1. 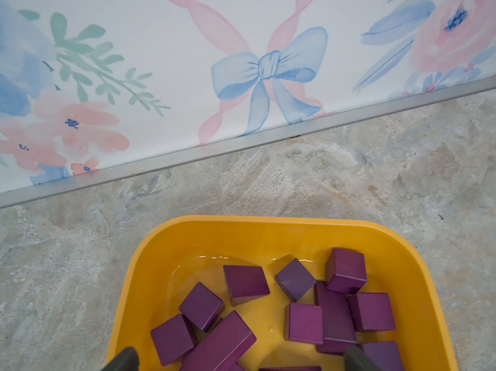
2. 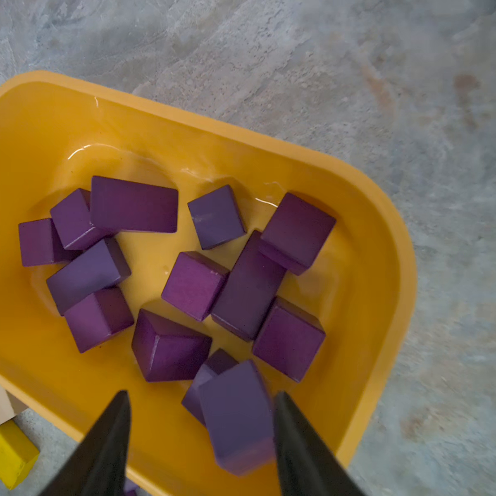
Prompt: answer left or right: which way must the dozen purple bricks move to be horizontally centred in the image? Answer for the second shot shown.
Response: right

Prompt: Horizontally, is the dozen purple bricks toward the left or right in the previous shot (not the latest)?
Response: right

